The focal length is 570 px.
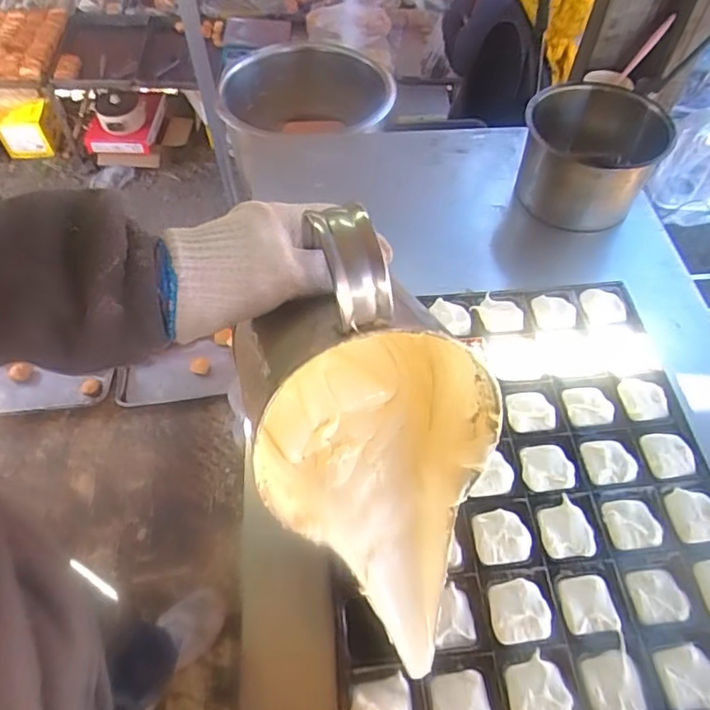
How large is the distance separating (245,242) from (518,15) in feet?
6.414

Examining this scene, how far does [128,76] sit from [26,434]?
164.5 centimetres

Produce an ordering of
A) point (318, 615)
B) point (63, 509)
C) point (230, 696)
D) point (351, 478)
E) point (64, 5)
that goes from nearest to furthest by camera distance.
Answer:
point (351, 478) < point (318, 615) < point (230, 696) < point (63, 509) < point (64, 5)

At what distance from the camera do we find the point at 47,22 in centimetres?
225.3

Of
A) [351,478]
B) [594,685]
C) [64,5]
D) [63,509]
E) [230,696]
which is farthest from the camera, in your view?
[64,5]

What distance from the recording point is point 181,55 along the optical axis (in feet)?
7.622

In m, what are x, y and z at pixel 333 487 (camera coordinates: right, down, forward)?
(-0.015, 0.094, 0.402)

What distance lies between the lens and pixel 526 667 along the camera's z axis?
47.3 cm

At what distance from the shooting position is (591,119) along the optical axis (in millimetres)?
812

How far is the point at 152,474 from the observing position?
1.340 meters

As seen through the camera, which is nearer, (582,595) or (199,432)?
(582,595)

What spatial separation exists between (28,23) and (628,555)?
2.743m

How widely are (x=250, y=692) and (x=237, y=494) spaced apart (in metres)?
0.667

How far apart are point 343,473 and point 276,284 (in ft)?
0.480

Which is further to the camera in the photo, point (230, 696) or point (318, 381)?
point (230, 696)

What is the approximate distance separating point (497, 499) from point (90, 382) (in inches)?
45.65

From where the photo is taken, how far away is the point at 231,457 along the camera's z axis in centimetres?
136.9

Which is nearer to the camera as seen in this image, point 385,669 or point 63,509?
point 385,669

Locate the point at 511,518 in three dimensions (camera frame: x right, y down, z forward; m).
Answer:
(0.150, 0.156, 0.542)

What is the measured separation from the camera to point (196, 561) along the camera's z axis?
126.6 cm

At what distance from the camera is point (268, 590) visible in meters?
0.739

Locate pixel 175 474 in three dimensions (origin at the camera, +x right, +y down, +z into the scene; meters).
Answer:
(-0.425, 0.283, 1.345)

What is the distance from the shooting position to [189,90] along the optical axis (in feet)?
7.894
